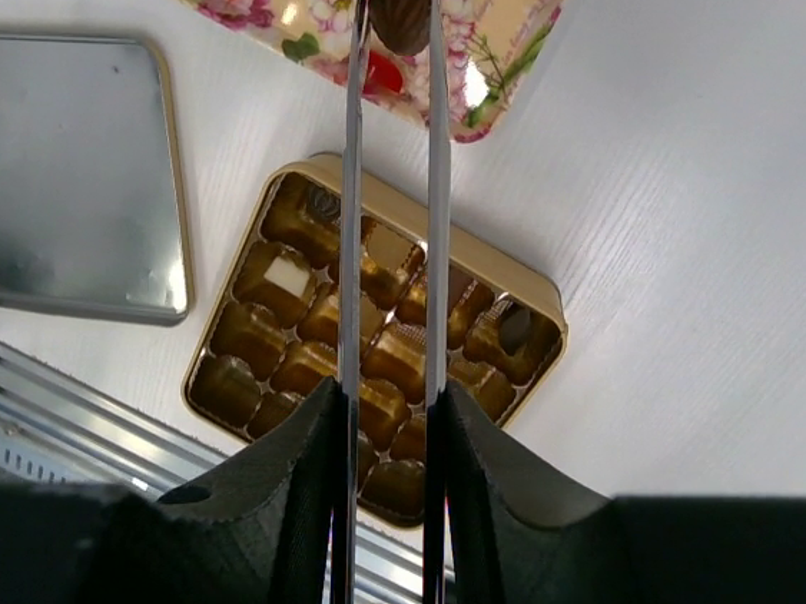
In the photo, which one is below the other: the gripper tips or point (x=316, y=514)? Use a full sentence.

In the photo, point (x=316, y=514) is below the gripper tips.

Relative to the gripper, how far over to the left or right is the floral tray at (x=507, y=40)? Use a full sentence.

For the fingers to line up with the floral tray at (x=507, y=40), the hand should shift 5.7 cm right.

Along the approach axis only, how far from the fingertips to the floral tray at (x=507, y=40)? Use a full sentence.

Along the gripper's pointing direction, the floral tray at (x=507, y=40) lies ahead of the fingertips by 21.6 cm.

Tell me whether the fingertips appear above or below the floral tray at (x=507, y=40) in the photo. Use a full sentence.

The fingertips appear below the floral tray at (x=507, y=40) in the photo.

